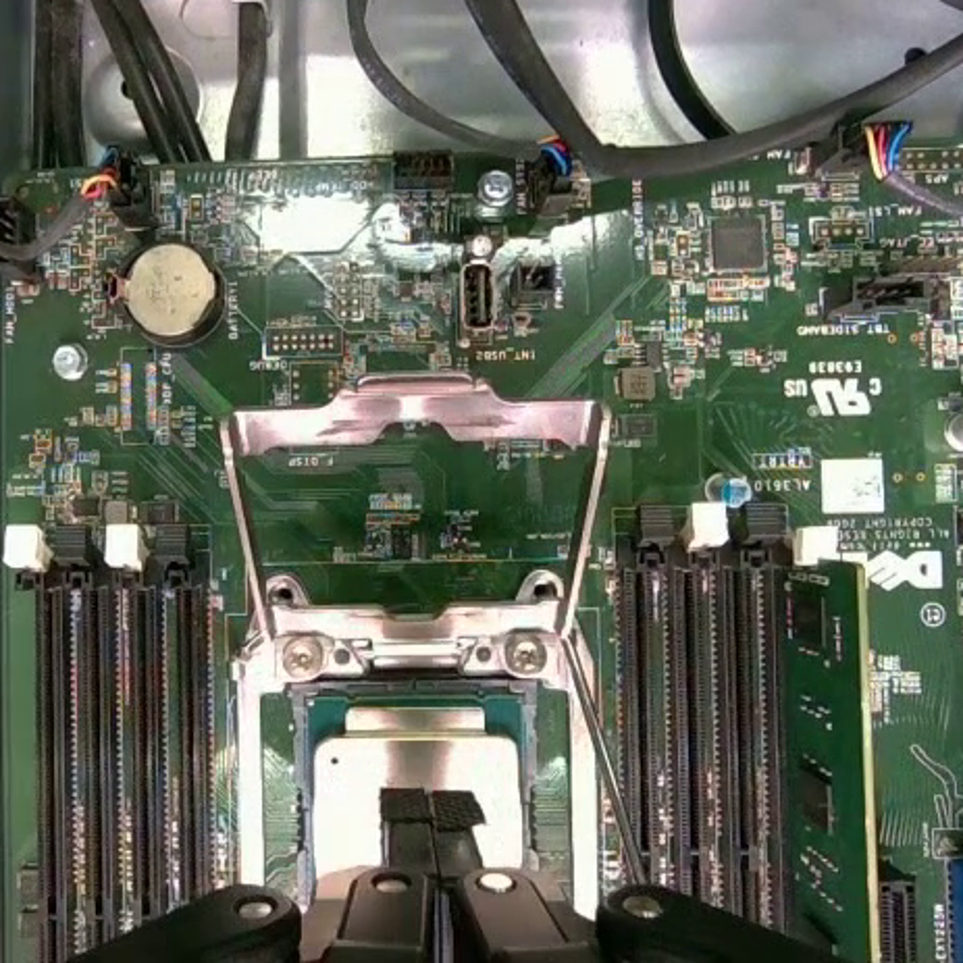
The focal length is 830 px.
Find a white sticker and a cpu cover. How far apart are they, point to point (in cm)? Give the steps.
White sticker: pixel (851, 487), depth ≈ 17.4 cm
Cpu cover: pixel (408, 408), depth ≈ 17.0 cm
Offset across the image ≈ 9.6 cm
Depth offset = 17.4 − 17.0 = 0.4 cm
Distance = √(offset across the image² + depth offset²) = √(9.6² + 0.4²) = 9.6 cm
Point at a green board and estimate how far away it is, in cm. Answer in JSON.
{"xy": [419, 518], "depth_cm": 17.8}
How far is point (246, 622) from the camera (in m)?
0.177
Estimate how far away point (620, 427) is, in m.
0.176
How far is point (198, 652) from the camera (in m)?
0.176
